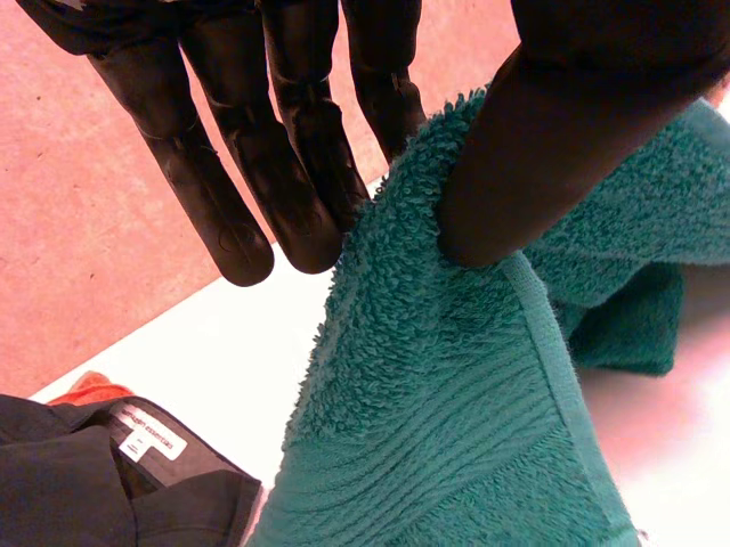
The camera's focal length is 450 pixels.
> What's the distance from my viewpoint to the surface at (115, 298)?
Estimated at 633 millimeters.
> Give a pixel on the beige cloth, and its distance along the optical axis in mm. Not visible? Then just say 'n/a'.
n/a
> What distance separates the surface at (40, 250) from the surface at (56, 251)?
Straight line: 17 millimeters.
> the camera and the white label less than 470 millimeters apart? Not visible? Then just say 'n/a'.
Yep.
